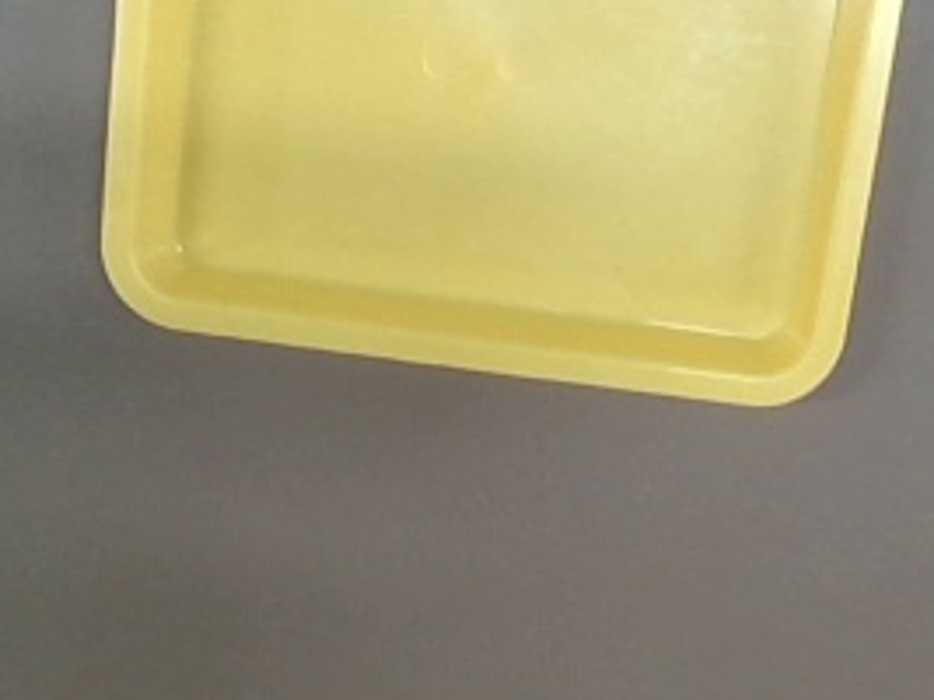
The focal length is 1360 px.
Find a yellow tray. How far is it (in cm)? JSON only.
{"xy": [512, 64], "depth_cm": 60.8}
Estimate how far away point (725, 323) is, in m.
0.63
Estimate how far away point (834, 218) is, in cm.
60.0
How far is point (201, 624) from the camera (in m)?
0.66
